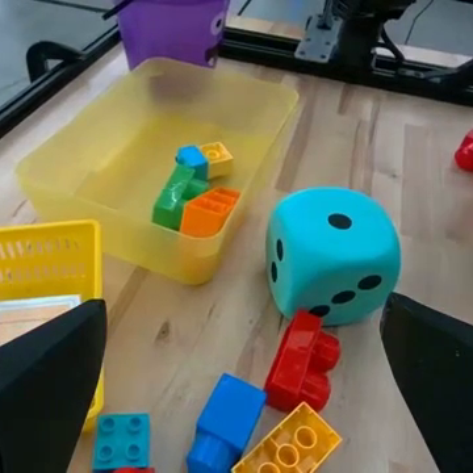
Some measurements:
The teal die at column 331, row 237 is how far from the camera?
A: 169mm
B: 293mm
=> B: 293mm
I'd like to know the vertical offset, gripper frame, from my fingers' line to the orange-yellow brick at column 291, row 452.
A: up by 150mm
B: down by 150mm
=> B: down by 150mm
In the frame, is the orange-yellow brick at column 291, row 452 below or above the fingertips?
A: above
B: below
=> B: below
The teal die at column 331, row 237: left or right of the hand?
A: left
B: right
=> B: right
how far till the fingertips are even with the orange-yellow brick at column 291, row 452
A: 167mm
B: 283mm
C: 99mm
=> C: 99mm
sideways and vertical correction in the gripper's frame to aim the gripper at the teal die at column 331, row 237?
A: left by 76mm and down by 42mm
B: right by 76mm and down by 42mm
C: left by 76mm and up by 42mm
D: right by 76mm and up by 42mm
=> B: right by 76mm and down by 42mm
